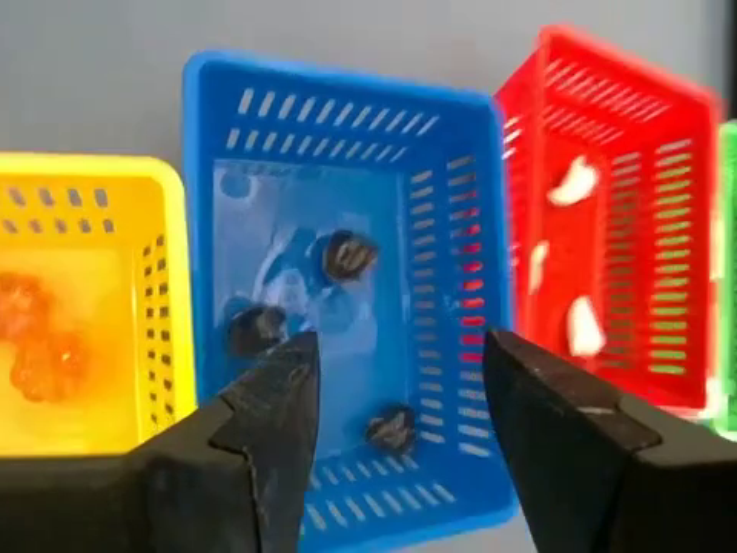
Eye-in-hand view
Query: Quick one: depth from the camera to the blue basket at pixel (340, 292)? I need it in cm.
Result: 21.2
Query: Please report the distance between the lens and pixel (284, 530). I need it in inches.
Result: 3.0
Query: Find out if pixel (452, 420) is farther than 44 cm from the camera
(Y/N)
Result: N.
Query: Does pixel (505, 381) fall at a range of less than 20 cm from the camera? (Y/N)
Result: Y.
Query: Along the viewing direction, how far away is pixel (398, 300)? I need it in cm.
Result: 22.3
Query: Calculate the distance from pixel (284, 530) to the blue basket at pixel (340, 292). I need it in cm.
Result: 14.0
